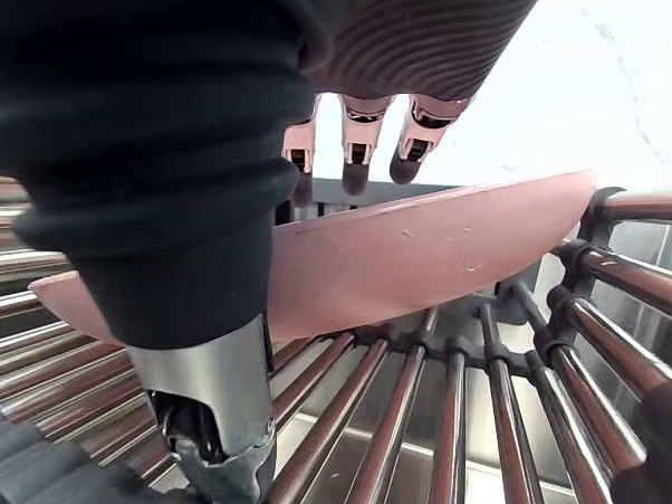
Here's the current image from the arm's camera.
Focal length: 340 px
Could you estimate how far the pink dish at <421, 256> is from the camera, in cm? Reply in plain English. Relative to the camera, the pink dish at <421, 256> sits at a depth of 9.4 cm.
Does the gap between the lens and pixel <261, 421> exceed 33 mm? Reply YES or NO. YES
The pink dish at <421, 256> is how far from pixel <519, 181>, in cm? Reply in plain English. The segment joining pixel <519, 181> and the pink dish at <421, 256> has a length of 3.5 cm.
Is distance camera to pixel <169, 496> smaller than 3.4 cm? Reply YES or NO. NO
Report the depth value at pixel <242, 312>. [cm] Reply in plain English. From the lens, pixel <242, 312> is about 5.9 cm away.
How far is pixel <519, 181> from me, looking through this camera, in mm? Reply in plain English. Relative to the camera, pixel <519, 181> sits at a depth of 97 mm.
